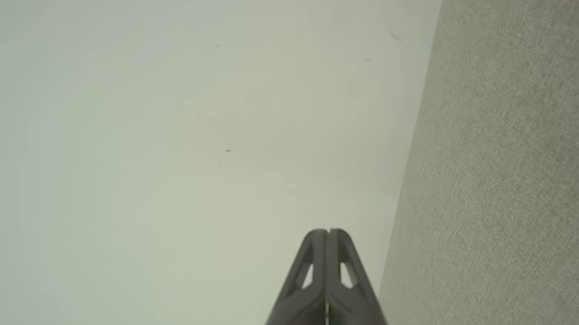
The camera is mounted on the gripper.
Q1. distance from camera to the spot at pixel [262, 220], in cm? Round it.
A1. 67 cm

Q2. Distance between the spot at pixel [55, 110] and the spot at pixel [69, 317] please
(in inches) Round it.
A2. 19 in

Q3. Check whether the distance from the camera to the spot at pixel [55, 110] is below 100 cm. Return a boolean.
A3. true

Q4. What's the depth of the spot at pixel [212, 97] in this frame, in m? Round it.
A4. 0.56 m

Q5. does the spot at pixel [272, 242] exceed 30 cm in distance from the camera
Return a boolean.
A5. true

